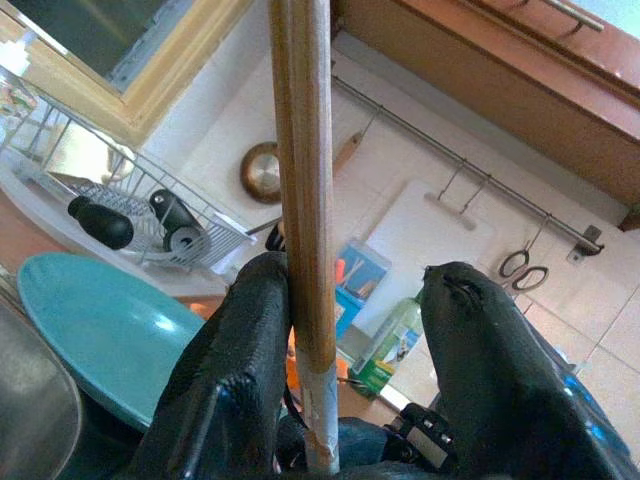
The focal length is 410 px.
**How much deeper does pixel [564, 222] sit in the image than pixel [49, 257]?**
Around 58.7 centimeters deeper.

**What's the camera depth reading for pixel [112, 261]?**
Estimated at 46.0 centimeters.

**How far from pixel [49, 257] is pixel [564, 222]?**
94.1 centimeters or so.

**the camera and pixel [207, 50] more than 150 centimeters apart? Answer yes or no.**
no

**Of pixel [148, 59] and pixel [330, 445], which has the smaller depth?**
Pixel [330, 445] is in front.

